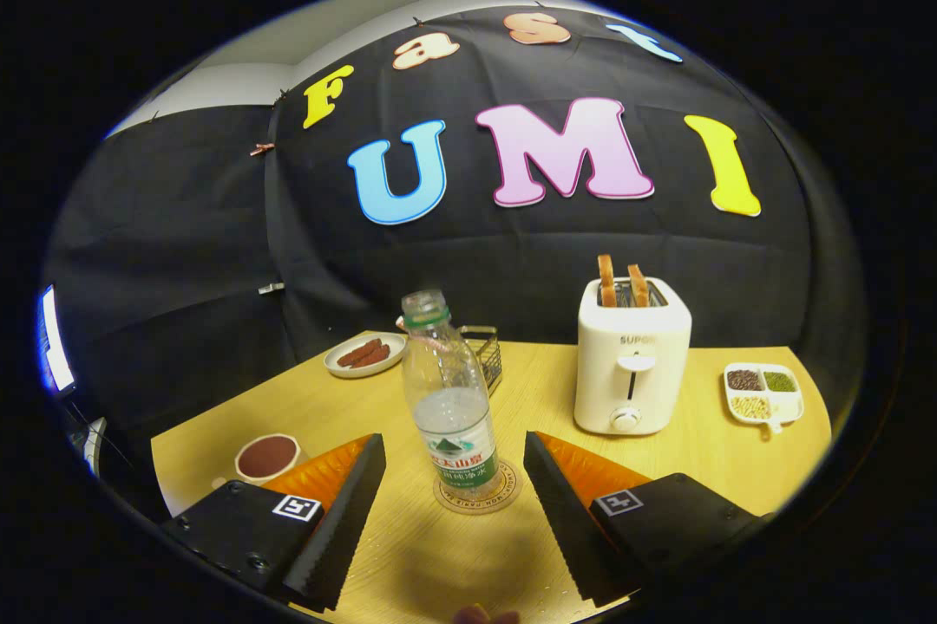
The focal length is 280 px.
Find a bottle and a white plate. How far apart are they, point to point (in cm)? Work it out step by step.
Bottle: pixel (441, 369), depth ≈ 17.6 cm
White plate: pixel (390, 339), depth ≈ 69.0 cm
Offset across the image ≈ 15.2 cm
Depth offset = 69.0 - 17.6 = 51.4 cm
Distance = √(offset across the image² + depth offset²) = √(15.2² + 51.4²) = 53.6 cm
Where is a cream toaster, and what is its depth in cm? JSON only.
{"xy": [633, 339], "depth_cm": 23.0}
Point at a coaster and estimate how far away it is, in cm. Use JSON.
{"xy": [506, 492], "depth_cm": 22.1}
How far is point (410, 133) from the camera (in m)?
0.567
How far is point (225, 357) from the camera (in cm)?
77.9
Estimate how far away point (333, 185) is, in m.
0.742
